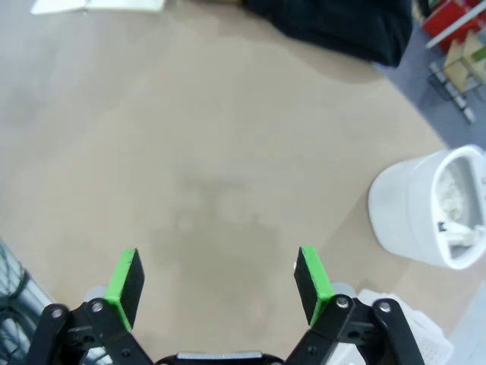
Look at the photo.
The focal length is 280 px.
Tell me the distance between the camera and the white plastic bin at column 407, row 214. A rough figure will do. 275 mm
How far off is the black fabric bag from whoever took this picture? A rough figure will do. 305 mm
